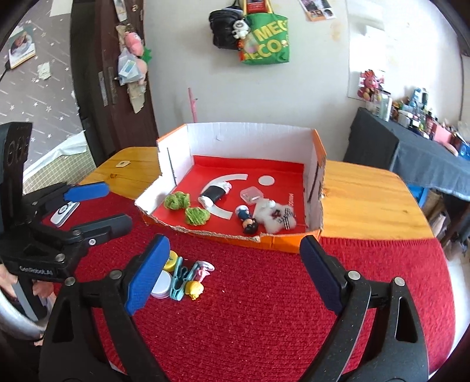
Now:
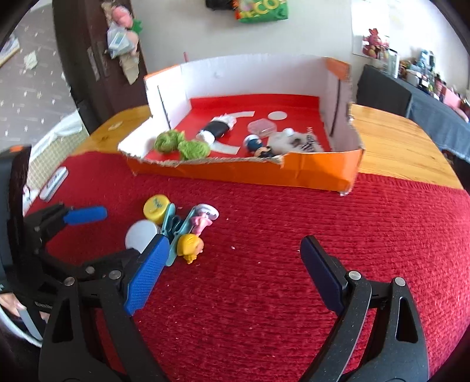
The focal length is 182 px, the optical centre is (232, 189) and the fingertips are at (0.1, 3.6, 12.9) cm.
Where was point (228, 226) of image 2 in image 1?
[220, 276]
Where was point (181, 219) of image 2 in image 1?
[188, 269]
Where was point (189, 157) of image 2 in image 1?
[194, 222]
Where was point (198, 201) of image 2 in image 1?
[199, 256]
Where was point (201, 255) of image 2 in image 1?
[201, 295]
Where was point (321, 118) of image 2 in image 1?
[303, 184]
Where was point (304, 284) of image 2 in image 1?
[269, 317]
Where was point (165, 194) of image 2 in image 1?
[174, 248]
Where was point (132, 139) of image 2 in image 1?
[146, 196]
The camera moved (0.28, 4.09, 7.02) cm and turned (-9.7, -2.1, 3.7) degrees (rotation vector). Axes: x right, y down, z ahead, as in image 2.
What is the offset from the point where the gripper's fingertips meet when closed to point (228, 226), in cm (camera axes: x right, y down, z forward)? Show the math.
In image 1: (220, 276)
Lens distortion: too large to triangulate
Depth: about 15.5 cm
Right of the camera = (x - centre x) * depth / focal length = (228 - 232) * 15.5 / 182 = -0.3 cm
Down from the camera = (y - centre y) * depth / focal length = (226 - 189) * 15.5 / 182 = 3.2 cm
Offset = (right, down, depth) - fingertips = (-0.3, 3.2, 15.5) - (0.1, 3.6, 12.9) = (-0.4, -0.4, 2.6) cm
Between the fingers? no
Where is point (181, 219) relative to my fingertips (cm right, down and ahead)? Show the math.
In image 1: (188, 269)
Lens distortion: too large to triangulate
Depth: about 15.7 cm
Right of the camera = (x - centre x) * depth / focal length = (181 - 232) * 15.7 / 182 = -4.4 cm
Down from the camera = (y - centre y) * depth / focal length = (219 - 189) * 15.7 / 182 = 2.6 cm
Offset = (right, down, depth) - fingertips = (-4.4, 2.6, 15.7) - (0.1, 3.6, 12.9) = (-4.5, -1.0, 2.8) cm
Between the fingers? no
